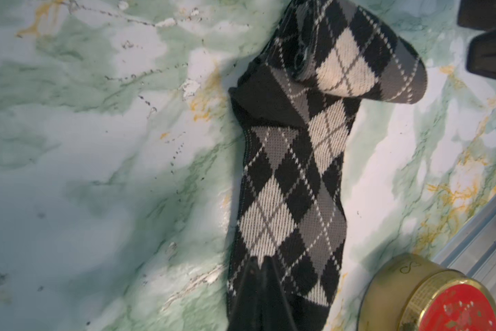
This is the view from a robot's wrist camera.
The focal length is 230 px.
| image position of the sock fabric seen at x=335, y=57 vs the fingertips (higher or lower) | higher |
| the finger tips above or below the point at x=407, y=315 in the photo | above |
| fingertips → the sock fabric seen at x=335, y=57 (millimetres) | 108 |
